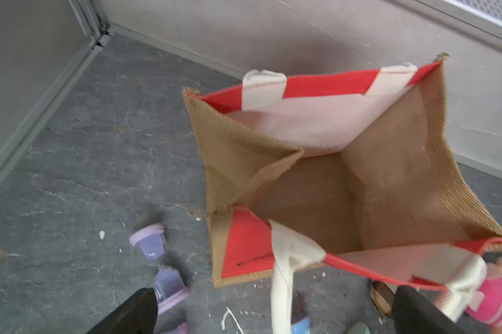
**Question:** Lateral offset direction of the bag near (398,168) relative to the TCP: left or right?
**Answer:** right

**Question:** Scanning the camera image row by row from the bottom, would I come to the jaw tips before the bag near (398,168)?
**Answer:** yes

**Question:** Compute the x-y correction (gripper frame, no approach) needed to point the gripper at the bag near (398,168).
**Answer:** right 5.8 inches, down 1.7 inches

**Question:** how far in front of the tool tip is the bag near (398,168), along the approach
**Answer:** 7.6 inches

